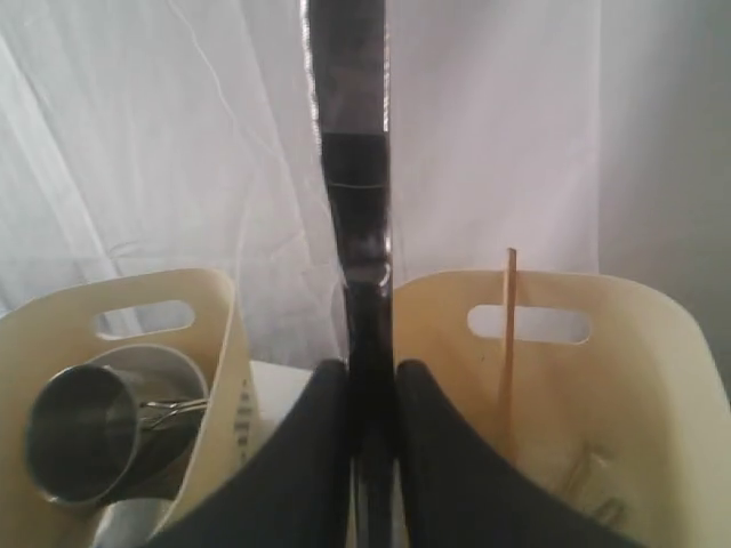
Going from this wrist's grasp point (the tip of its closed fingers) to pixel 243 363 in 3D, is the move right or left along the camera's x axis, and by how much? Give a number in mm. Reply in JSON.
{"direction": "left", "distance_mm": 81}

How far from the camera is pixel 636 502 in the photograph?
342 mm

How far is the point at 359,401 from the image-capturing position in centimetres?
10.9

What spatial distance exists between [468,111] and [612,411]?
0.23 metres

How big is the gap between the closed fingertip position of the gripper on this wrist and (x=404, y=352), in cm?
28.7

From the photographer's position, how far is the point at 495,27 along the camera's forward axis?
383 millimetres

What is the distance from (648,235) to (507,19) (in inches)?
7.15

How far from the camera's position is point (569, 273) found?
349 millimetres

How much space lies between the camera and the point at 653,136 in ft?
1.23

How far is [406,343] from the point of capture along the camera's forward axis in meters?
0.40

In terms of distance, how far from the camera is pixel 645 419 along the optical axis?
0.34 m

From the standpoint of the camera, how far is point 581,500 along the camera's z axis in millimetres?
379

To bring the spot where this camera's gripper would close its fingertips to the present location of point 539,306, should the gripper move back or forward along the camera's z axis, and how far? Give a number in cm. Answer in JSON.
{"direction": "forward", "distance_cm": 24.6}

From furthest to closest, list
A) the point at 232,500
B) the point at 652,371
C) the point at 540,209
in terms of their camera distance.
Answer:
the point at 540,209 > the point at 652,371 > the point at 232,500

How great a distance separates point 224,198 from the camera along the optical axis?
1.868 feet

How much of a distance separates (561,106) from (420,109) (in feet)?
0.34

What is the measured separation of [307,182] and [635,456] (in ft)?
1.10

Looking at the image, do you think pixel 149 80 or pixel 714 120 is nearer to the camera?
pixel 714 120

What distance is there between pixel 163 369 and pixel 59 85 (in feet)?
1.13

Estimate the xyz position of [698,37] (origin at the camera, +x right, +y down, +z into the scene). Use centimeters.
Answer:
(19.9, -12.6, 33.7)

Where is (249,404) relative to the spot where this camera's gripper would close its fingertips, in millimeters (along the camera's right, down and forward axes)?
(-77, 73, 262)

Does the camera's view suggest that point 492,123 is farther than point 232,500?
Yes

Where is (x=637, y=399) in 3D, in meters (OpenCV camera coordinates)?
(0.170, 0.093, 0.353)

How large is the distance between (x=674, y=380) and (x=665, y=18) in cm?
21.2

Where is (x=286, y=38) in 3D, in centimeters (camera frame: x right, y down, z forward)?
(-6.2, -16.8, 45.1)

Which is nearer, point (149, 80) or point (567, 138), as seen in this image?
point (567, 138)

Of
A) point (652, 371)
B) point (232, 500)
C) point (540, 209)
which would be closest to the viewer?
point (232, 500)
